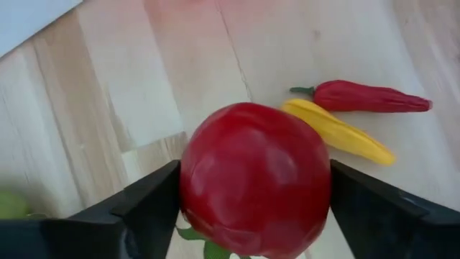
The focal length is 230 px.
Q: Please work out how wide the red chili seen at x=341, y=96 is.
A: 1.4 cm
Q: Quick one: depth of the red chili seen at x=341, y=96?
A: 12.5 cm
